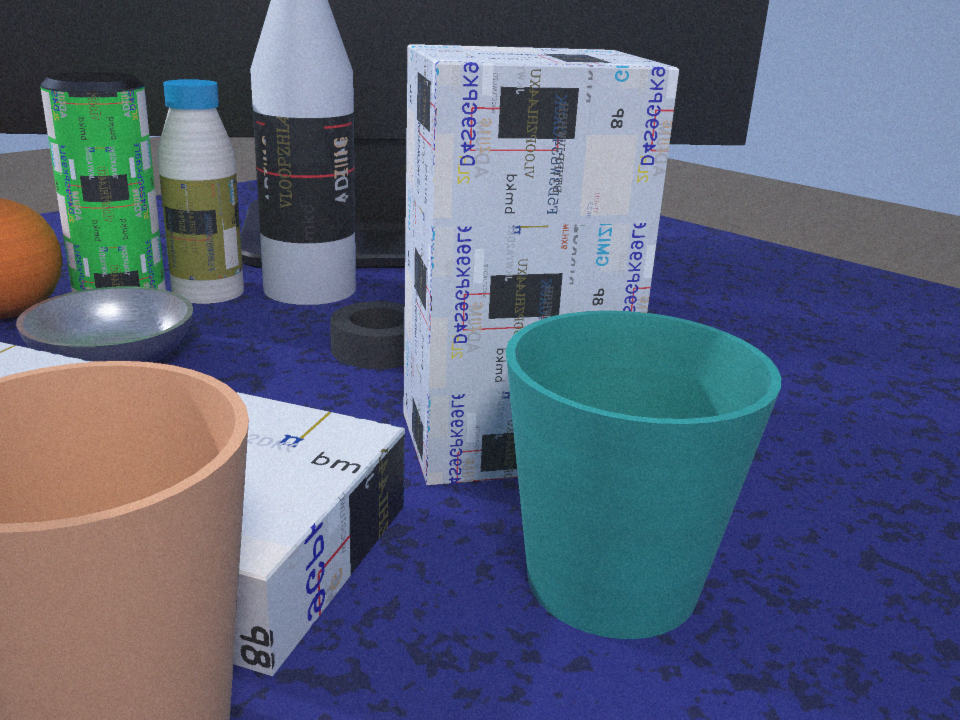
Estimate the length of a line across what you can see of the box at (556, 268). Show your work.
Physical size ≈ 10.4 cm
Opposite edges: (405, 264), (652, 271)
Size in pixels = √((652 - 405)² + (271 - 264)²) = 247 px
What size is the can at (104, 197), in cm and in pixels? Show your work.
Physical size ≈ 11.8 cm
Opposite edges: (90, 72), (114, 286)
Size in pixels = √((114 - 90)² + (286 - 72)²) = 215 px
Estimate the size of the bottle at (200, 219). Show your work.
Physical size ≈ 13.2 cm
Opposite edges: (190, 79), (207, 302)
Size in pixels = √((207 - 190)² + (302 - 79)²) = 224 px
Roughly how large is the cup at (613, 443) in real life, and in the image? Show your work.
Physical size ≈ 11.2 cm
Opposite edges: (548, 611), (663, 315)
Size in pixels = √((663 - 548)² + (611 - 315)²) = 318 px
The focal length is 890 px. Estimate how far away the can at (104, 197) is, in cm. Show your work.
Depth = focal length × physical size / size in pixels = 890 × 11.8 / 215 = 48.8 cm
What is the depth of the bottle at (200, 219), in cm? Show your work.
Depth = focal length × physical size / size in pixels = 890 × 13.2 / 224 = 52.4 cm
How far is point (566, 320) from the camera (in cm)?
31.6
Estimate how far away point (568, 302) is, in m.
0.351
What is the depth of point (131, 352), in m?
0.432
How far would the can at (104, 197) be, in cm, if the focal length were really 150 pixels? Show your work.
Depth = focal length × physical size / size in pixels = 150 × 11.8 / 215 = 8.2 cm
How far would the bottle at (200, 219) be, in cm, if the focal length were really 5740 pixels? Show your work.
Depth = focal length × physical size / size in pixels = 5740 × 13.2 / 224 = 338.2 cm
